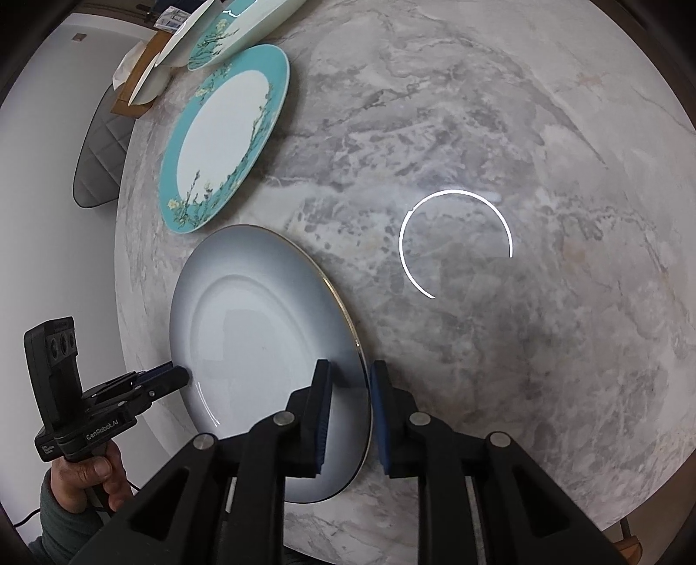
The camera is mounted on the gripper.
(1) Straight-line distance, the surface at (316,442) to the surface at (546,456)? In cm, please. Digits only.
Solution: 12.0
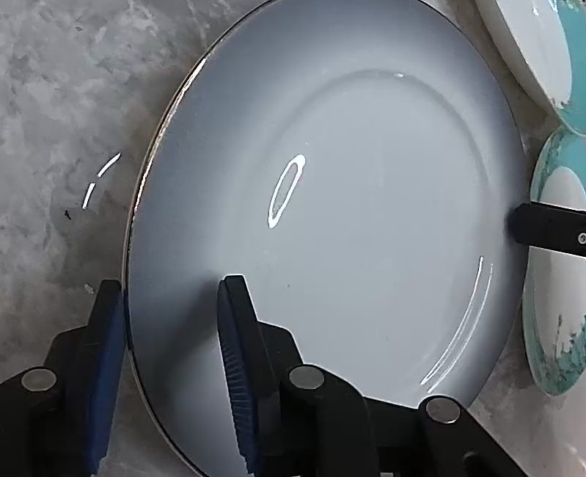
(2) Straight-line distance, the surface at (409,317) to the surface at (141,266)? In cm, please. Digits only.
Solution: 12.8
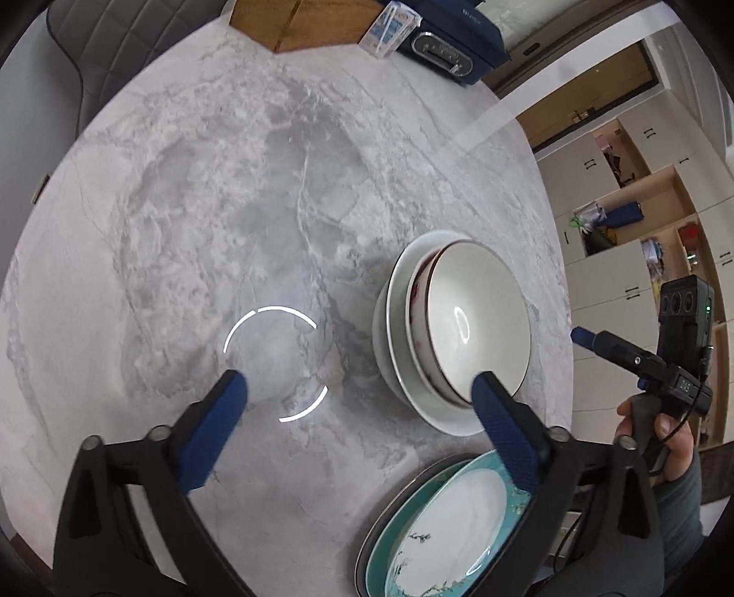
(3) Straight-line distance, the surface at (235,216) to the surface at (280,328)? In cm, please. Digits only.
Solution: 10.3
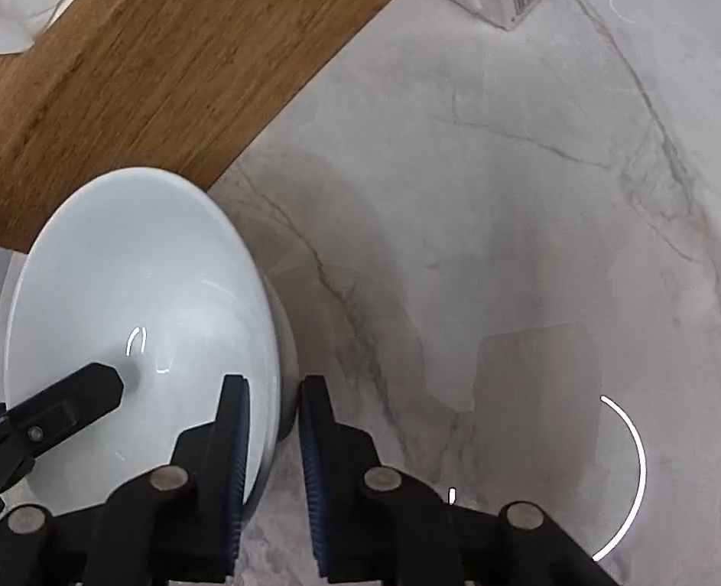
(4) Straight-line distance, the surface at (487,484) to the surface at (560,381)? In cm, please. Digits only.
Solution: 4.0
